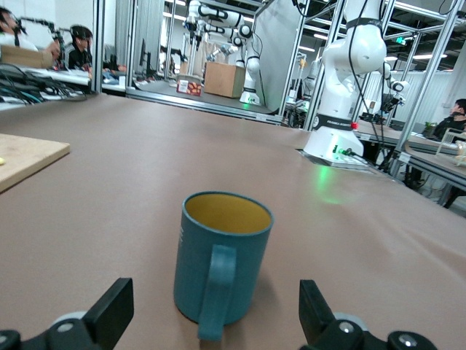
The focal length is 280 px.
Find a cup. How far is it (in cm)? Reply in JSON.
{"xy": [230, 248], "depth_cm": 21.2}
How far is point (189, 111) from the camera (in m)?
1.52
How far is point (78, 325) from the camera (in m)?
0.10
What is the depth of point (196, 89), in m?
2.50
